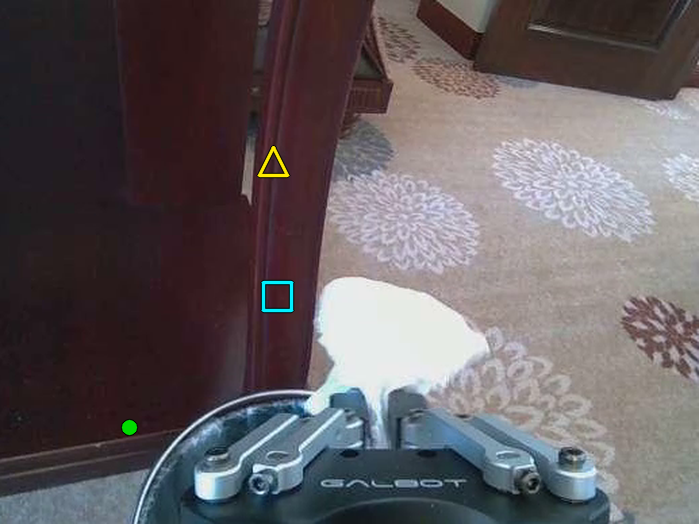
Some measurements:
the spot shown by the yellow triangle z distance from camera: 17.5 inches
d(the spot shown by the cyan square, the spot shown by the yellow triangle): 5.8 inches
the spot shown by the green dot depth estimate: 22.7 inches
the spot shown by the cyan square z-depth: 20.9 inches
